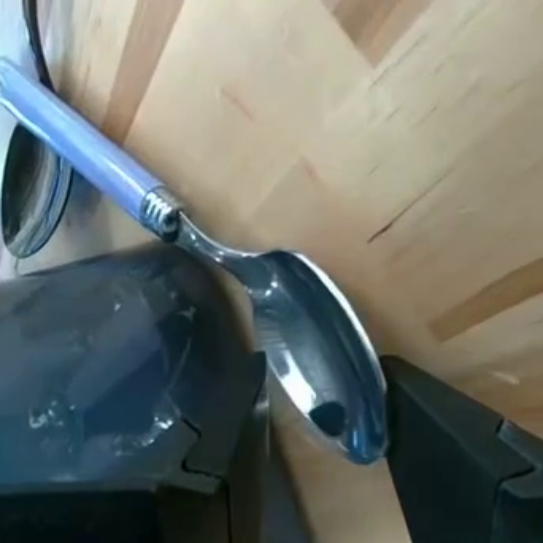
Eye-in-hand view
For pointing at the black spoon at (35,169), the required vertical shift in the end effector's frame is up.
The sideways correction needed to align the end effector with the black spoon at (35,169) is 9.4cm to the left.
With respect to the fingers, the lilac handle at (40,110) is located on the left.
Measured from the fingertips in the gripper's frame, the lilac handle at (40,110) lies 8.1cm to the left, 5.1cm up and 5.8cm forward.
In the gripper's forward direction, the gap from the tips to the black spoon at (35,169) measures 7.5cm.
